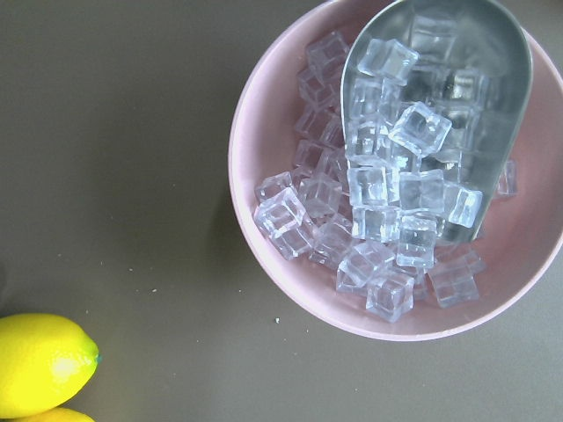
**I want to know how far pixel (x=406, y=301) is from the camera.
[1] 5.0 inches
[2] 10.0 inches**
2

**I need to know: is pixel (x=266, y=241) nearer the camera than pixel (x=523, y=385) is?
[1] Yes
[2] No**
1

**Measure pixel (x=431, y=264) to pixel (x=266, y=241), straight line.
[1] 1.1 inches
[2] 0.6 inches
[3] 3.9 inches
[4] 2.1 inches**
3

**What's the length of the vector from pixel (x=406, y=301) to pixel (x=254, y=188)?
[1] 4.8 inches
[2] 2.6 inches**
1

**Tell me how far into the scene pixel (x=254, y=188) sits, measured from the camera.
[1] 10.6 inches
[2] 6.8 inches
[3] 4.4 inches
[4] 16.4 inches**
1

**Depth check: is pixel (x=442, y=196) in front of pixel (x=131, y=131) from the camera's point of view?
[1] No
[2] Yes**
2

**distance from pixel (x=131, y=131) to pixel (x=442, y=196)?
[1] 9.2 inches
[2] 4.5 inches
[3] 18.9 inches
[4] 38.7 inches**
1

